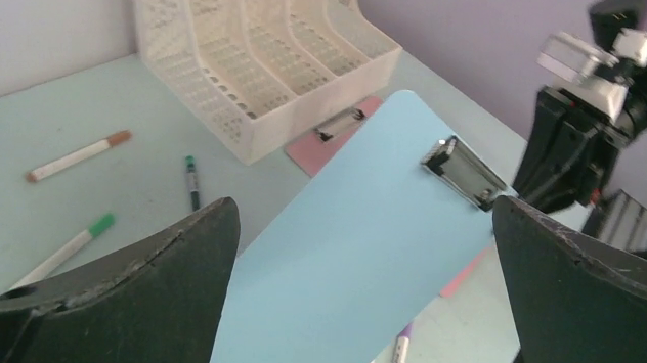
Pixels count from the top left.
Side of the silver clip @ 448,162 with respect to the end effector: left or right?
Right.

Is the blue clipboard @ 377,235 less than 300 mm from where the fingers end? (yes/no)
Yes

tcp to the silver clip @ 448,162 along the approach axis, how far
Estimated 3.9 in.

